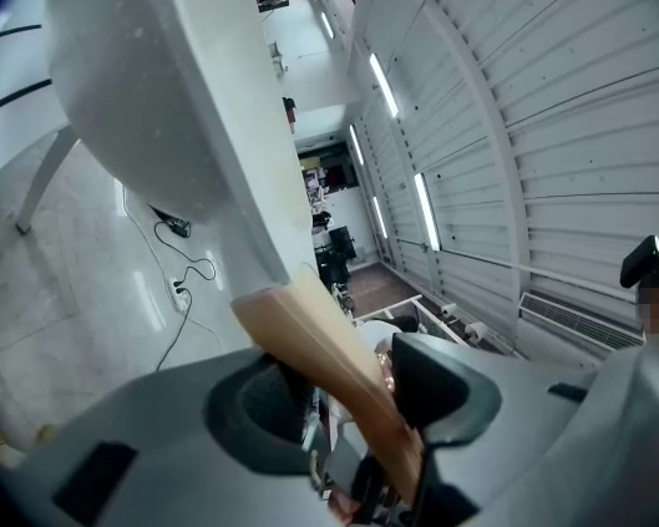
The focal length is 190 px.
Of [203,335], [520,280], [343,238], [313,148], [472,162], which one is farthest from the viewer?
[343,238]

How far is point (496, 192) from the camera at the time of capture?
4.943 feet

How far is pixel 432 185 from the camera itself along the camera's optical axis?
104.72 inches

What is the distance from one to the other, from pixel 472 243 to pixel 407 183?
65.17 inches

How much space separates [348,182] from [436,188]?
243.0cm

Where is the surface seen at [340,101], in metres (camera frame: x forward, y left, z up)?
(3.112, -0.155, 3.374)

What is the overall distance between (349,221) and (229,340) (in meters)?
4.032

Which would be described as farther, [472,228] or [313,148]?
[313,148]

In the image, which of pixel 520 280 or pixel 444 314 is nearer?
pixel 520 280

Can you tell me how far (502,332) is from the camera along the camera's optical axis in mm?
1914

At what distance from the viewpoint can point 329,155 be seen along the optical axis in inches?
168.21

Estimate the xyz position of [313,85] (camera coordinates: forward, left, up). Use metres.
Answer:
(2.998, 0.448, 3.738)

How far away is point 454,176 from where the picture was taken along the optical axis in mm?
2095

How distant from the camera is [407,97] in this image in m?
2.202

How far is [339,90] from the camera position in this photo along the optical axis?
3.020 meters

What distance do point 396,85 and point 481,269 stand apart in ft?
10.947

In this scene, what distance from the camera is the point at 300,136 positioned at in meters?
3.906

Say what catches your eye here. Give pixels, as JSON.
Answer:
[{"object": "handle", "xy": [333, 360]}, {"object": "pan", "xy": [151, 67]}]
